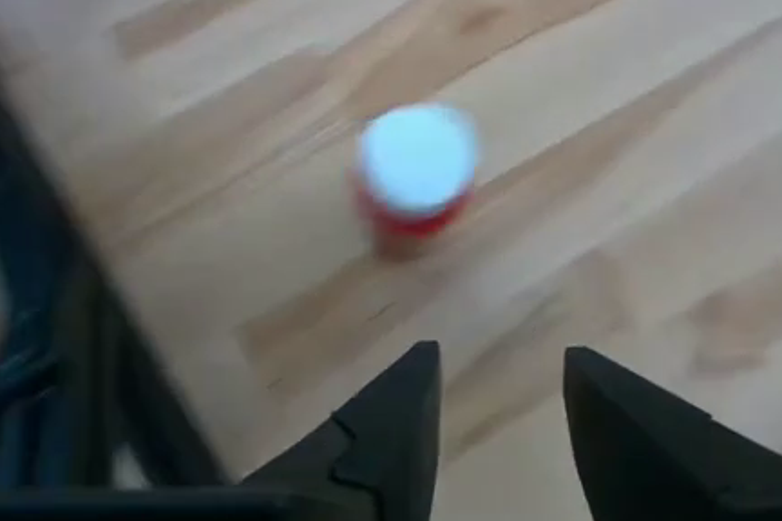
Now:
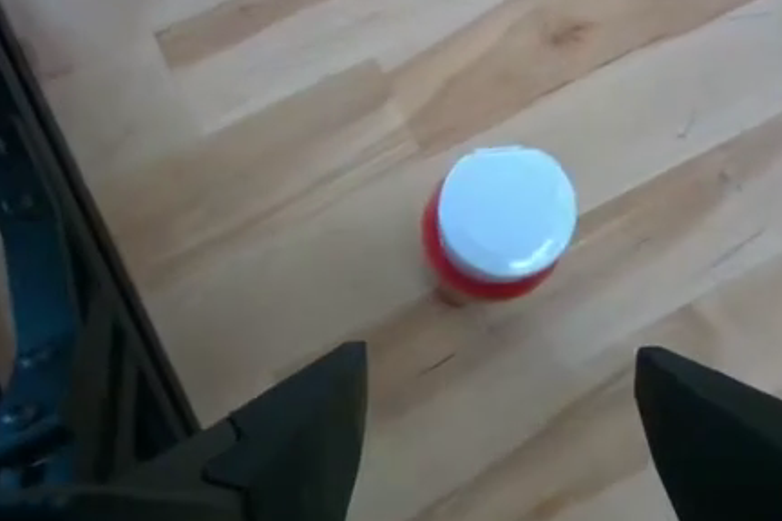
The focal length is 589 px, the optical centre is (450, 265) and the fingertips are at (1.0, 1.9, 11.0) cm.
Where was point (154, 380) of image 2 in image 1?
[131, 342]
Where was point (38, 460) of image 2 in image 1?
[43, 390]
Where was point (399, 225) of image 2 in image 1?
[339, 193]
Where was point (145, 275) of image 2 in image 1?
[114, 249]
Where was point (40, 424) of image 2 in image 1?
[43, 359]
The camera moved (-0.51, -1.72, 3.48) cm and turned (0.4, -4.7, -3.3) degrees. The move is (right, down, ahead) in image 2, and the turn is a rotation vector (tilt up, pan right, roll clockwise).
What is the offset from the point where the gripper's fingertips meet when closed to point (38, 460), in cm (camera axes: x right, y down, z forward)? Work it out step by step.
Match in image 1: (43, 390)
Lens distortion: small
With the camera's turn undone = (43, 390) rotated by (-0.4, 4.7, 3.3) degrees = (104, 367)
Shift in y = 367 - 460 = -93 px
Pixels from centre = 367 - 265 = 102 px
Depth = (focal length · move down - pixels from centre · move ahead) / shift = (589 · (-1.72) - 102 · 3.48) / (-93) = (-1013.08 - 354.96) / (-93) = -1368.04 / (-93) = 14.7 cm
Right of the camera ≈ -10.5 cm
Down from the camera ≈ 4.9 cm
From the fingertips = (right, down, depth) - fingertips = (-10.5, 4.9, 14.7) - (1.0, 1.9, 11.0) = (-11.5, 3.0, 3.7) cm
Between the fingers? no
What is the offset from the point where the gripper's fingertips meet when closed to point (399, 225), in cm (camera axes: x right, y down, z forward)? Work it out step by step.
Match in image 1: (339, 193)
Lens distortion: small
With the camera's turn undone = (339, 193) rotated by (-0.4, 4.7, 3.3) degrees = (393, 193)
Shift in y = 193 - 225 = -32 px
Pixels from centre = 193 - 265 = -72 px
Depth = (focal length · move down - pixels from centre · move ahead) / shift = (589 · (-1.72) - (-72) · 3.48) / (-32) = (-1013.08 - (-250.56)) / (-32) = -762.52 / (-32) = 23.8 cm
Right of the camera = (x - centre x) · depth / focal length = (399 - 450) · 23.8 / 589 = -2.1 cm
Down from the camera = (y - centre y) · depth / focal length = (225 - 265) · 23.8 / 589 = -1.6 cm
From the fingertips = (right, down, depth) - fingertips = (-2.1, -1.6, 23.8) - (1.0, 1.9, 11.0) = (-3.1, -3.5, 12.8) cm
Between the fingers? no
